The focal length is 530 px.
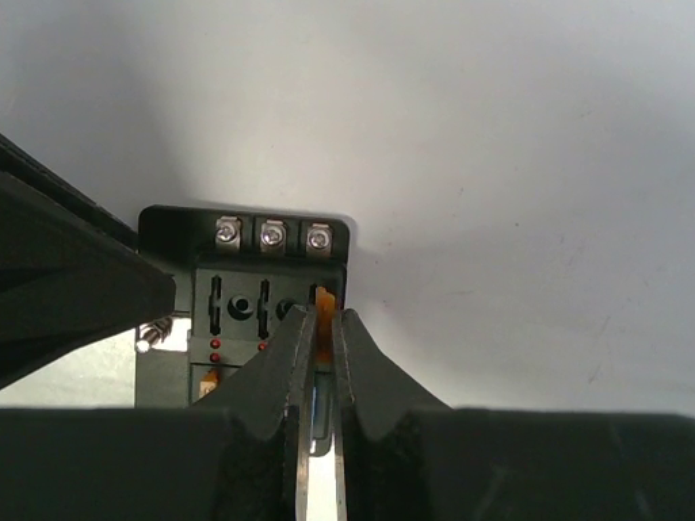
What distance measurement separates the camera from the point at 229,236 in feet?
0.56

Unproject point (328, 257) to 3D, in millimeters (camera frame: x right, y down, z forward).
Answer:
(-6, -1, 171)

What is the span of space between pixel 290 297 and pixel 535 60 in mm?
108

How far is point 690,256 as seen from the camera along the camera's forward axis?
18.4cm

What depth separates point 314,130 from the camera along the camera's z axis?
6.74 inches

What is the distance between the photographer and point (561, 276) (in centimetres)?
18.4

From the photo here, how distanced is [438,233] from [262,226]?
0.192ft

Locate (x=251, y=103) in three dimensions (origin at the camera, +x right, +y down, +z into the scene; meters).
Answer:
(-0.031, -0.050, 0.169)

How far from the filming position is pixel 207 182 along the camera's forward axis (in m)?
0.17

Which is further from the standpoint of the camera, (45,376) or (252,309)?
(45,376)

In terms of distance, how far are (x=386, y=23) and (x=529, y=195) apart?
0.237ft

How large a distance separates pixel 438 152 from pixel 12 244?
123 mm

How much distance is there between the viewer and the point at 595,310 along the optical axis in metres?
0.19

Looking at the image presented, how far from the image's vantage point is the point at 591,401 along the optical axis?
193mm

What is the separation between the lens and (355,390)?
0.288 ft

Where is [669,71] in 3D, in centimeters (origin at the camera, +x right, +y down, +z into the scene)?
(10.4, -6.1, 17.2)

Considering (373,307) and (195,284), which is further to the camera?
(373,307)

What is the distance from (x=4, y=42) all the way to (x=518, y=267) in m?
0.18

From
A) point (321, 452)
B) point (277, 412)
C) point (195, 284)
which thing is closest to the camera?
point (277, 412)

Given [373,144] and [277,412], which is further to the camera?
[373,144]

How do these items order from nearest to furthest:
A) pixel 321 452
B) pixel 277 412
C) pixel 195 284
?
1. pixel 277 412
2. pixel 195 284
3. pixel 321 452

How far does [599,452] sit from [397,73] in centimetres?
15.4

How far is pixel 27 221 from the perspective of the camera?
0.11 meters
